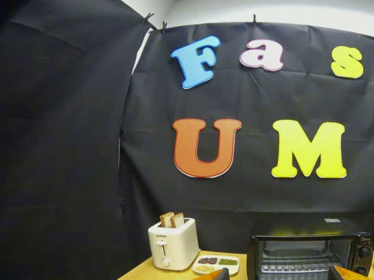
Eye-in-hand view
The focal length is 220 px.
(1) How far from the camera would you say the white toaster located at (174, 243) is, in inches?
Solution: 23.9
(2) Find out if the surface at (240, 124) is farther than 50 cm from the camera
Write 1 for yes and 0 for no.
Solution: 1
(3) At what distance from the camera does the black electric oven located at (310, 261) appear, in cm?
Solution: 47.8
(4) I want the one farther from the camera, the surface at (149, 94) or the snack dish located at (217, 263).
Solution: surface at (149, 94)
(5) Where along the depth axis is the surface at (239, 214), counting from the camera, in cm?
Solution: 85.4
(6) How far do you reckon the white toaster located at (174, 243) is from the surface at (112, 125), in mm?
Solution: 629
